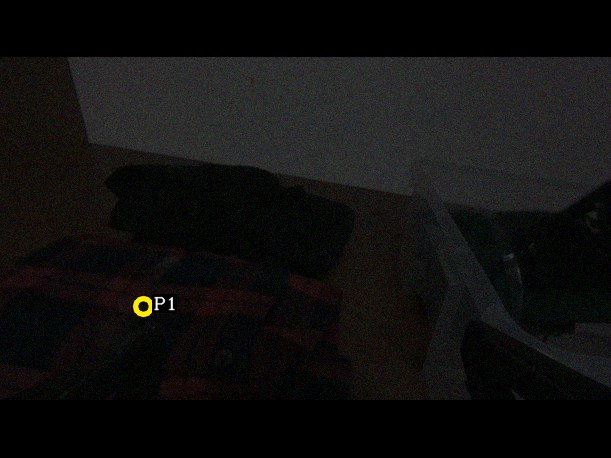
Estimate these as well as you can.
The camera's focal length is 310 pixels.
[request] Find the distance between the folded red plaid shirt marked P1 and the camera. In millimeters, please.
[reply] 221
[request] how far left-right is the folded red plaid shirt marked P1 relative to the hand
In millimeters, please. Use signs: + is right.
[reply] -117
